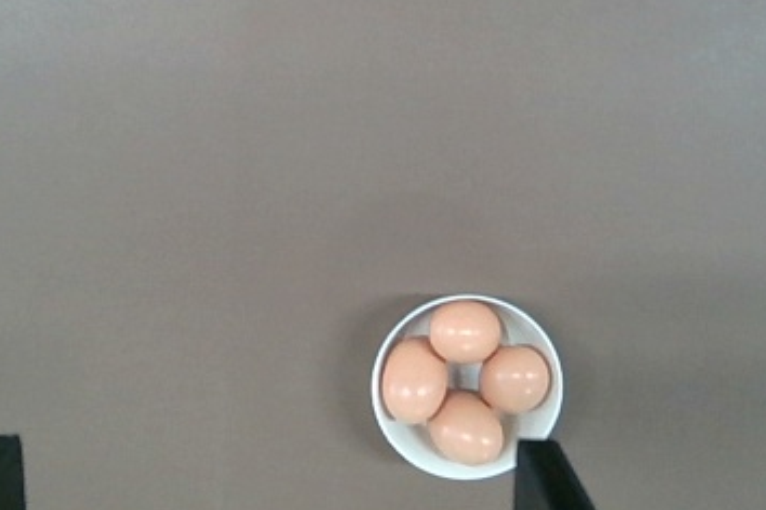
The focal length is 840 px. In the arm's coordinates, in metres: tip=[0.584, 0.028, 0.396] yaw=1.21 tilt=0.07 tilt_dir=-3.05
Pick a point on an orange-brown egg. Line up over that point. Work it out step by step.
Orange-brown egg: at (416, 374)
Going straight down, the gripper lands at: (329, 211)
Gap right in the image ≈ 0.053 m
Gap up in the image ≈ -0.099 m
Image right, in the arm's axes = (cos(yaw), sin(yaw)) = (cos(1.21), sin(1.21)) = (0.353, 0.936)
Image up, in the arm's axes = (-sin(yaw), cos(yaw)) = (-0.936, 0.353)
Move = gap right × image right + gap up × image up = 0.053 × (0.353, 0.936) + (-0.099) × (-0.936, 0.353) = (0.111, 0.015) m
Goal = tip + move = (0.584, 0.028) + (0.111, 0.015) = (0.695, 0.043) m
Distance to move = √(0.111² + 0.015²) = 0.112 m
Already lined up (within 0.02 m)? 0.112 ≥ 0.02, so no
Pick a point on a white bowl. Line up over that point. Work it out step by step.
White bowl: at (410, 439)
Going straight down, the gripper lands at: (329, 211)
Gap right in the image ≈ 0.049 m
Gap up in the image ≈ -0.142 m
Image right, in the arm's axes = (cos(yaw), sin(yaw)) = (cos(1.21), sin(1.21)) = (0.353, 0.936)
Image up, in the arm's axes = (-sin(yaw), cos(yaw)) = (-0.936, 0.353)
Move = gap right × image right + gap up × image up = 0.049 × (0.353, 0.936) + (-0.142) × (-0.936, 0.353) = (0.150, -0.004) m
Goal = tip + move = (0.584, 0.028) + (0.150, -0.004) = (0.734, 0.024) m
Distance to move = √(0.150² + (-0.004)²) = 0.150 m
Already lined up (within 0.02 m)? 0.150 ≥ 0.02, so no
